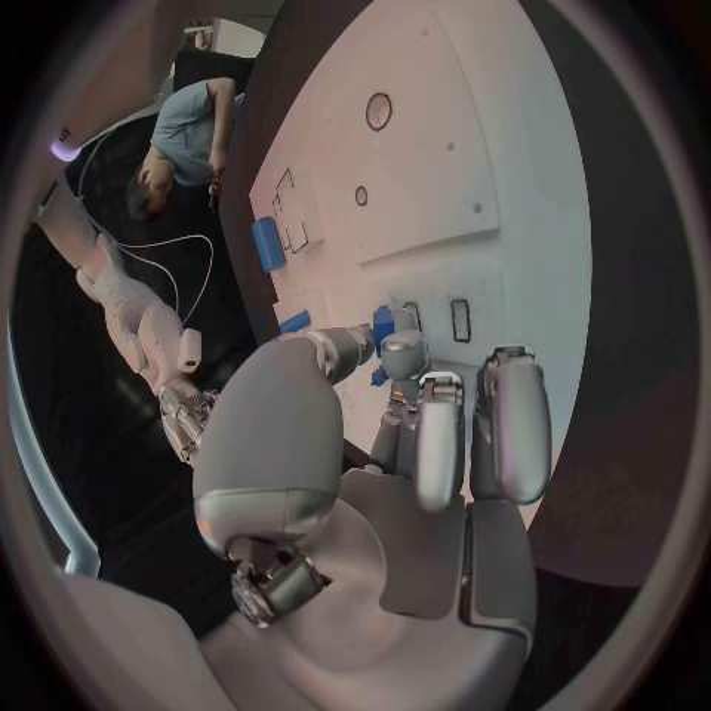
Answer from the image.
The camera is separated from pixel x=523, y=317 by 3.6 inches.
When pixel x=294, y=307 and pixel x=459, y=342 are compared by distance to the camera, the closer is pixel x=459, y=342.
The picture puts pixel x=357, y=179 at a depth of 5.1 inches.
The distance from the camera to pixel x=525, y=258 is 3.2 inches.
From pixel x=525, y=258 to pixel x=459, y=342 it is 2.3 inches.
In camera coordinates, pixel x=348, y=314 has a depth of 7.9 inches.
